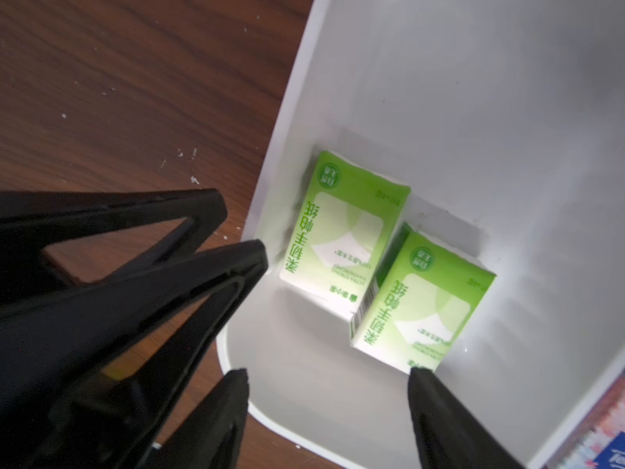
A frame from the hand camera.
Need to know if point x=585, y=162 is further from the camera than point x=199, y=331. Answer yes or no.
yes
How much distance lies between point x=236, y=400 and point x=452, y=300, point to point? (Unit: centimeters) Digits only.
12.0
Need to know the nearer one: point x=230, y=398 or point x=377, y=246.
point x=230, y=398
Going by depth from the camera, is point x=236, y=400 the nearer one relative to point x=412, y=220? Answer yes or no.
yes
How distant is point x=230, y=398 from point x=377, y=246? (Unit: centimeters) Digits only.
10.1
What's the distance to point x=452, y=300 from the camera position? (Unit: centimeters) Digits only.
14.4
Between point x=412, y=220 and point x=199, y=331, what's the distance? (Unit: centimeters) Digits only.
13.7
